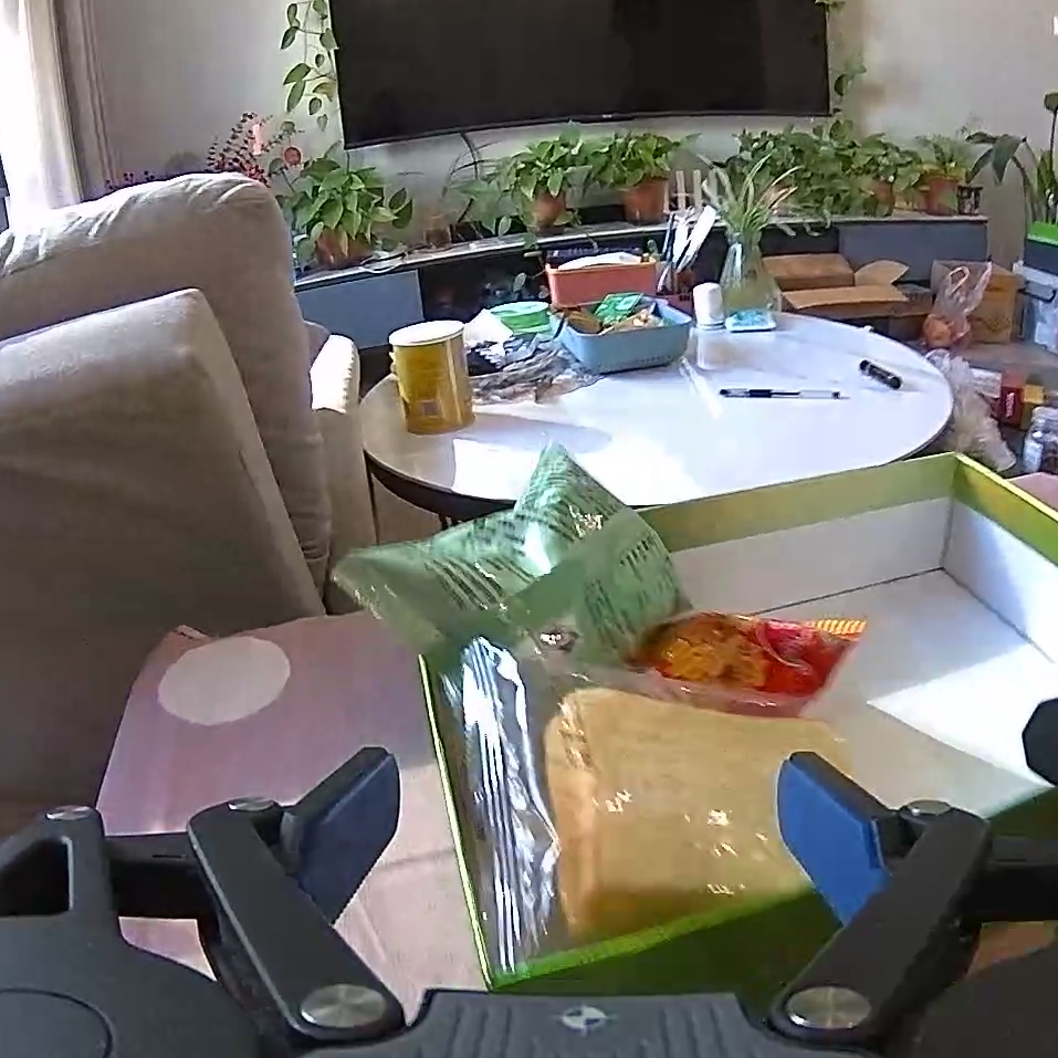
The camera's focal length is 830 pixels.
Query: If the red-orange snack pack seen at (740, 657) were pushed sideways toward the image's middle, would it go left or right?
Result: Left.
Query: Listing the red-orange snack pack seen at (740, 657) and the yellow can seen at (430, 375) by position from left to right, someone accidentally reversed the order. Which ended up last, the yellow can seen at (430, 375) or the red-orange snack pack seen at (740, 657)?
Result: The yellow can.
